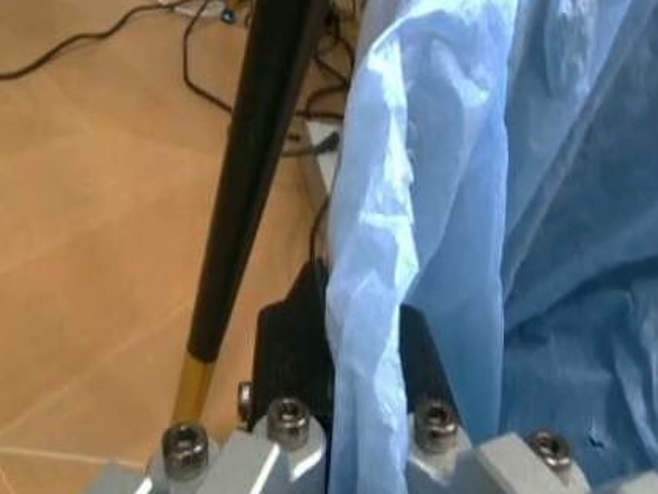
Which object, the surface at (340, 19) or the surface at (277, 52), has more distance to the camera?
the surface at (340, 19)
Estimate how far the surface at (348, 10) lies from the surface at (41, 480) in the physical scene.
104.9 centimeters
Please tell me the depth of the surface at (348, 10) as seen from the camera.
123.9 centimeters
